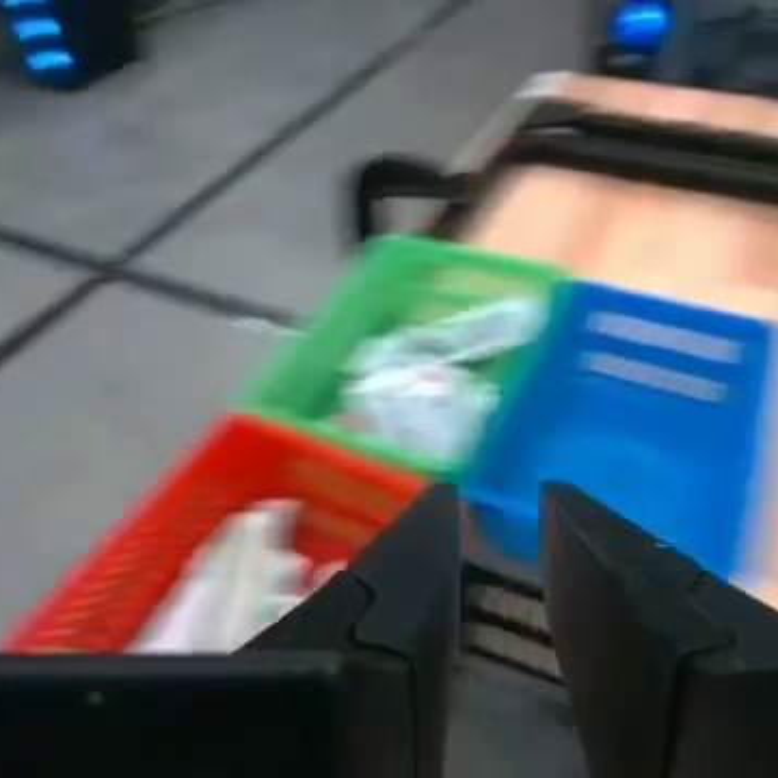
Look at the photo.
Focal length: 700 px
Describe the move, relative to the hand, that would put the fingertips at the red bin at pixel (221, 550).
104mm to the left / 109mm down / 162mm forward.
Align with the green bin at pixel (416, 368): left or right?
Left.
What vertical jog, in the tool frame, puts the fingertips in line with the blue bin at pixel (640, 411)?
81mm down.
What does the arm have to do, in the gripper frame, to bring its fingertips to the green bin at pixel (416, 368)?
24mm to the left / 61mm down / 265mm forward.
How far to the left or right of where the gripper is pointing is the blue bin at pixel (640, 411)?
97mm to the right.
